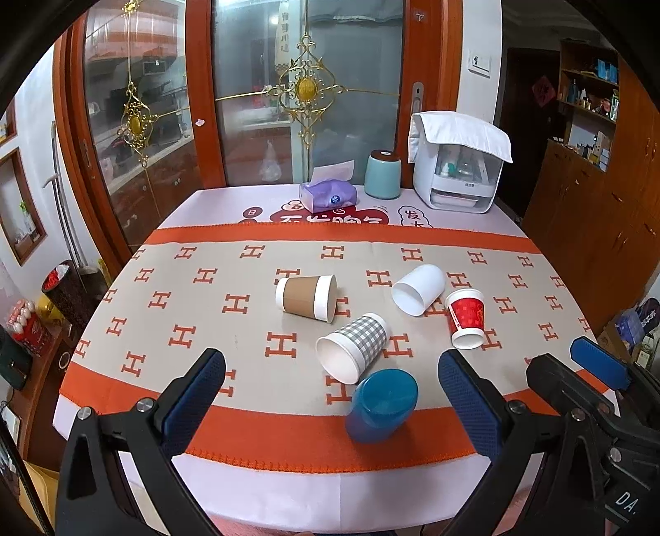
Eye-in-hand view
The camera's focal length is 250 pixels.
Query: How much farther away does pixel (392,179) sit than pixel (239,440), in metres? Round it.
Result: 0.44
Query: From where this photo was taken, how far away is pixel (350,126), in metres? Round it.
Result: 0.72
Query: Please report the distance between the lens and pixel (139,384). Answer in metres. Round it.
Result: 0.29
